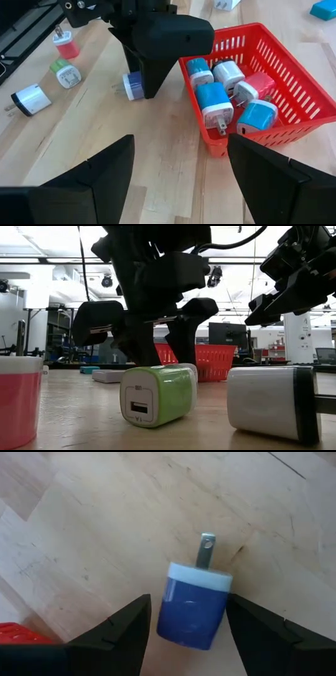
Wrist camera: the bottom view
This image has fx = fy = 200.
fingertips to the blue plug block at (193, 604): 0.8 in
